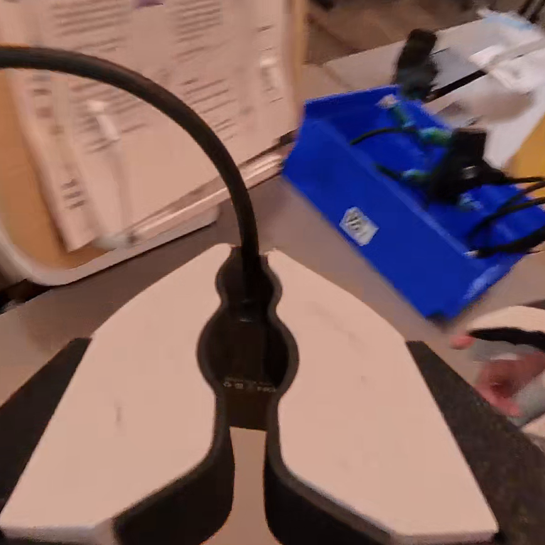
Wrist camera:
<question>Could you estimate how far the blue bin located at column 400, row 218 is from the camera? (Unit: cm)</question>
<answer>56.3cm</answer>
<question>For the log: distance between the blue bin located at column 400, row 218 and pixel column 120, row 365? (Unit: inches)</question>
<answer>20.0in</answer>
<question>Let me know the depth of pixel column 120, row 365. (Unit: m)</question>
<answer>0.087m</answer>
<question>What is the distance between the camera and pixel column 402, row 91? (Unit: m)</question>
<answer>0.951m</answer>
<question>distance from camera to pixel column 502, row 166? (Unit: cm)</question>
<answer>96.8cm</answer>
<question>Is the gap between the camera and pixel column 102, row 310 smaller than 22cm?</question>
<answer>nope</answer>
